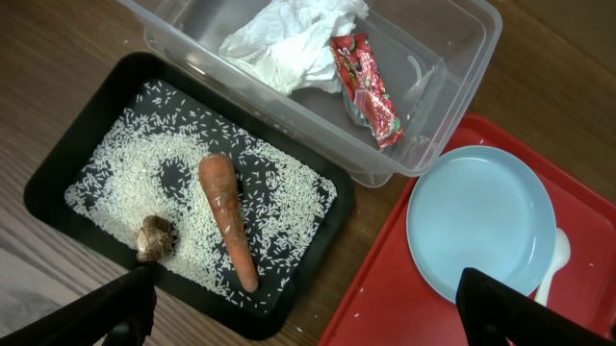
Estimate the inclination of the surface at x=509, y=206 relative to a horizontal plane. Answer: 1°
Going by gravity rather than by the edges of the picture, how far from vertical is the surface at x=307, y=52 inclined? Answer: 81°
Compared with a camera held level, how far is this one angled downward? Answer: 81°
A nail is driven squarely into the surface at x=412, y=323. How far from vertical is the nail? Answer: 0°
